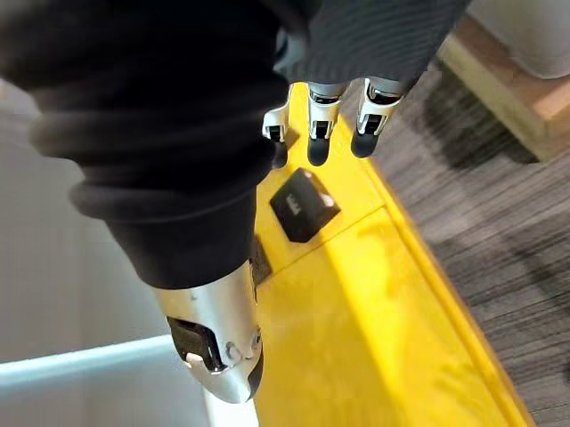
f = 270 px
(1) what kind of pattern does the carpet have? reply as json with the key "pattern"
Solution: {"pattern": "striped"}
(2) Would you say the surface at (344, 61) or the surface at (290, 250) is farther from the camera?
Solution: the surface at (290, 250)
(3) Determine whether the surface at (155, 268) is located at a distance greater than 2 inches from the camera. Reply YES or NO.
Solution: YES
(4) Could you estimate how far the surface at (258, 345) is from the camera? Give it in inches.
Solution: ~3.6 inches
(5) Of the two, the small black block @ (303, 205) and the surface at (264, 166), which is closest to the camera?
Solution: the surface at (264, 166)
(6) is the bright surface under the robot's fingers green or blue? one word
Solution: yellow
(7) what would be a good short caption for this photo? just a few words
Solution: robot hand above a yellow surface
